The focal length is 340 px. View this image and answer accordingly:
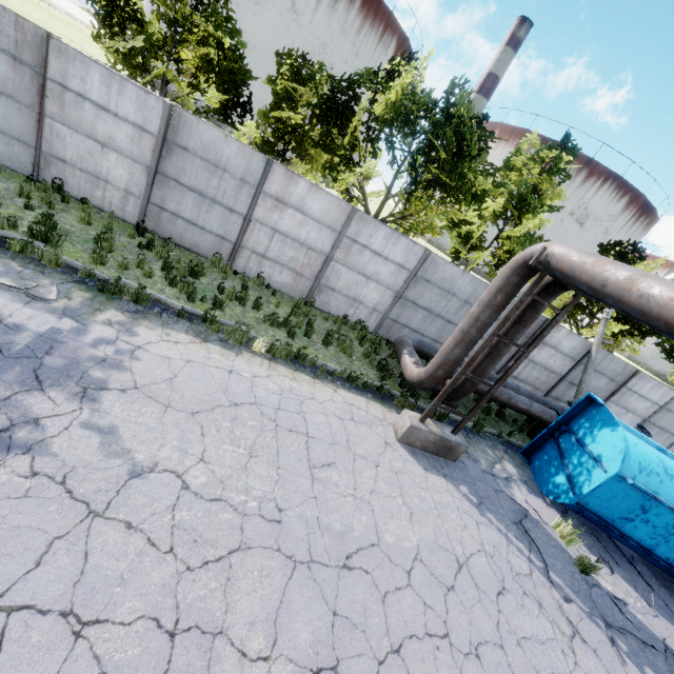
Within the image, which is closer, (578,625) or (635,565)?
(578,625)

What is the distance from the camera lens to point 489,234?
7969 centimetres

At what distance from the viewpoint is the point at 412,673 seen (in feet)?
13.6

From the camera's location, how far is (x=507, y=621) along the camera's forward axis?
17.8 ft

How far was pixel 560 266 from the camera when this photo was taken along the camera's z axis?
5.93m

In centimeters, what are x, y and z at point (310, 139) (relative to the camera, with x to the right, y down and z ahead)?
(-103, -755, 1289)

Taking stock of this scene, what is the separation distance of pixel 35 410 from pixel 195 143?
27.3ft

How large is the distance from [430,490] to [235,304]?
6896 mm

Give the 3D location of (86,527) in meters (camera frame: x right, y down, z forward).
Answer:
(-2.79, 2.12, 3.76)

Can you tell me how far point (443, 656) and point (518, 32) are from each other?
80602 millimetres

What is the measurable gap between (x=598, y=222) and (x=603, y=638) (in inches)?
3589

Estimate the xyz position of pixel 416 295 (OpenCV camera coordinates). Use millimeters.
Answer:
(2909, -1522, 12328)

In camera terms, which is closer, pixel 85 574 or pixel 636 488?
pixel 85 574

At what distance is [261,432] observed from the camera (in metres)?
6.18

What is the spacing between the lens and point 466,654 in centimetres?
467

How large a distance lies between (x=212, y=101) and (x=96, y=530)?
1394 centimetres

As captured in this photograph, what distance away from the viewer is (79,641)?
304 centimetres

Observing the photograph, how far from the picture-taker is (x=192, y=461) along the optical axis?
5.02 metres

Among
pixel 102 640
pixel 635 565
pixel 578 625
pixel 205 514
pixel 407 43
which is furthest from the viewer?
pixel 407 43

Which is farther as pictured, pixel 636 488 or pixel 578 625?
pixel 636 488

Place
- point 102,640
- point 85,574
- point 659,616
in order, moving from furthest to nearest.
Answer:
point 659,616, point 85,574, point 102,640

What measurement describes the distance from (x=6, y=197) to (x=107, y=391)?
7.05 meters

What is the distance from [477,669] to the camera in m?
4.58
